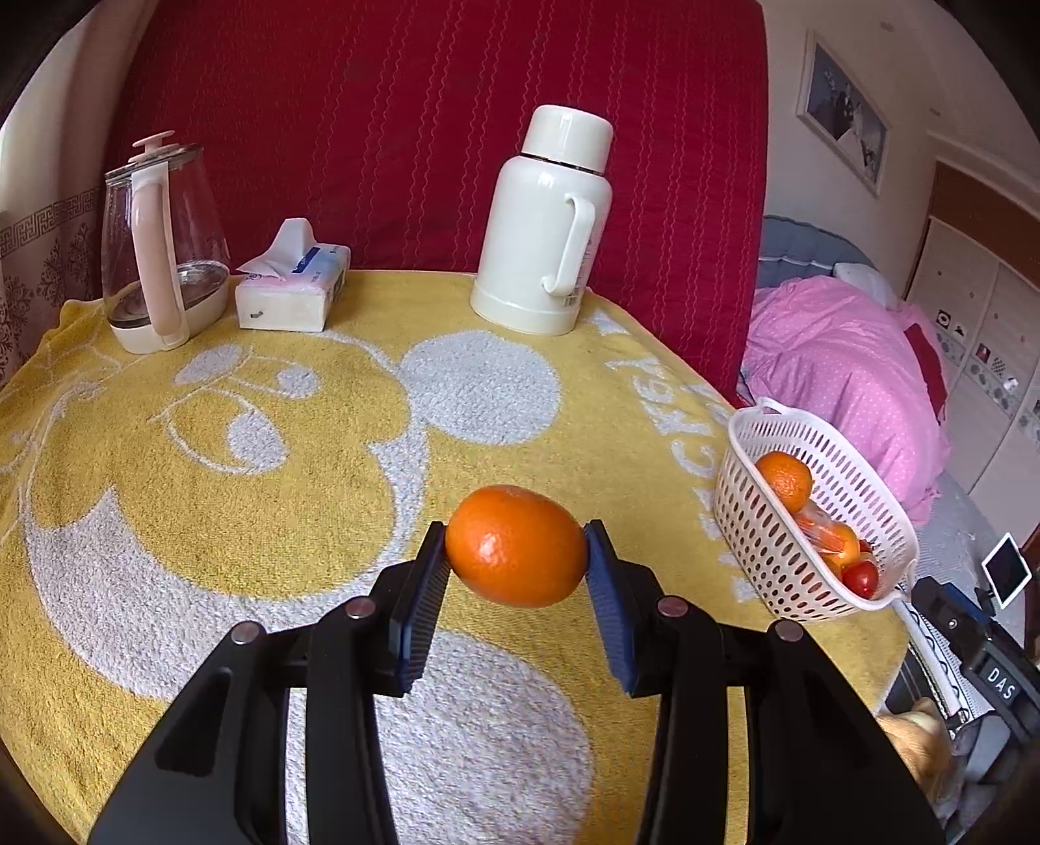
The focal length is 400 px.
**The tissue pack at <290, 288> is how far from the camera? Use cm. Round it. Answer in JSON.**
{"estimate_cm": 30}

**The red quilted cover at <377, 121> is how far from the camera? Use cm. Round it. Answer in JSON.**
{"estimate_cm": 57}

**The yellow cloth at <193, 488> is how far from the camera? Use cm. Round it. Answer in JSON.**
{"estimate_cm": 18}

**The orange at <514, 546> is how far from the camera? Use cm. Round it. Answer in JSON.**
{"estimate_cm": 10}

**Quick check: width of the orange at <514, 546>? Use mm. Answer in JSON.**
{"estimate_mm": 41}

